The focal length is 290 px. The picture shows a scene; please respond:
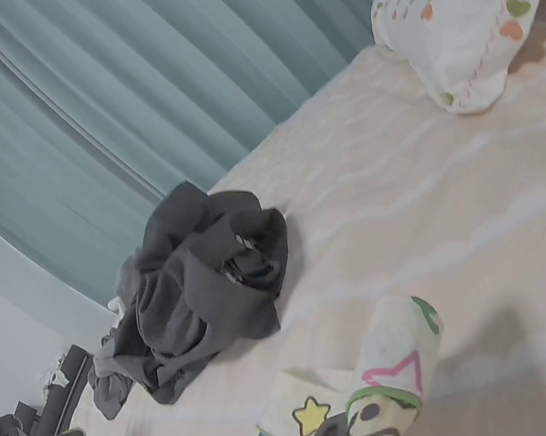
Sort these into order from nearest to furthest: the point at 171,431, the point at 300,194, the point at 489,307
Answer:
the point at 489,307 → the point at 171,431 → the point at 300,194

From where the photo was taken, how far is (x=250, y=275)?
27.5 centimetres

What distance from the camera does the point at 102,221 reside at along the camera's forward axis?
1904 mm

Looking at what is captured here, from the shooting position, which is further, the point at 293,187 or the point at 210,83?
the point at 210,83

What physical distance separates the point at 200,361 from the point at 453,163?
32.0 cm

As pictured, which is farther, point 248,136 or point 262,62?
point 248,136

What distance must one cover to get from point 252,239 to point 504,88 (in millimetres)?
300

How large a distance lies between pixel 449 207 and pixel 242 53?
4.108ft

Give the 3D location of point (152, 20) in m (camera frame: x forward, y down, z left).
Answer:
(1.164, -0.848, 0.550)

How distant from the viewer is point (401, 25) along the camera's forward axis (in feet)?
1.271

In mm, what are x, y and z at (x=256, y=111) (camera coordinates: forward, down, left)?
(1329, -479, 84)

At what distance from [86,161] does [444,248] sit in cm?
194.1

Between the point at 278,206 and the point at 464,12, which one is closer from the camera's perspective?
the point at 464,12

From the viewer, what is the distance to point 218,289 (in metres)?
0.237

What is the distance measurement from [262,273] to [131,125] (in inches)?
58.90

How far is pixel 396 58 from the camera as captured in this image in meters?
0.518

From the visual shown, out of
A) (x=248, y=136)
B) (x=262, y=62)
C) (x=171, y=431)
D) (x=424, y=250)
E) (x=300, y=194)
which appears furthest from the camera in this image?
(x=248, y=136)

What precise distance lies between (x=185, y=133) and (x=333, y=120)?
1116 mm

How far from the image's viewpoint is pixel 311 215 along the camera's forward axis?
32.4 cm

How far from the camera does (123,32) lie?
120.4 cm

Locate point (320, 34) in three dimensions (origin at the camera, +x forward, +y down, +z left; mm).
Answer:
(1095, -741, -158)

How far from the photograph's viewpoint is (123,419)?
1.468ft

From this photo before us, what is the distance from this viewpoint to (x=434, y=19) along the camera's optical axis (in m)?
0.262
